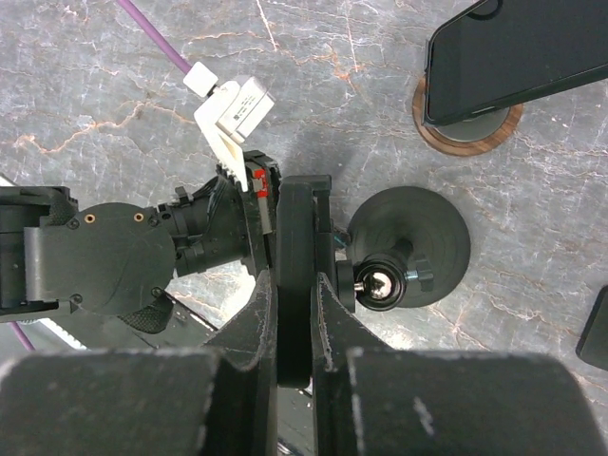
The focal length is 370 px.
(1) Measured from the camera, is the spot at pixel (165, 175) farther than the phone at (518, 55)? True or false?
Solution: True.
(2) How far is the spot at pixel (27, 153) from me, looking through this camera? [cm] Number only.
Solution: 46.9
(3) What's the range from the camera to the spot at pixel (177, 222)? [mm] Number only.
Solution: 258
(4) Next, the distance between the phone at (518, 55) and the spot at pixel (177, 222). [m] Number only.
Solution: 0.239
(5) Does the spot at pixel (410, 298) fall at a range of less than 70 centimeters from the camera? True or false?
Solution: True.
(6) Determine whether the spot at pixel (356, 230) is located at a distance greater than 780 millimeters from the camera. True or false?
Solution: False.
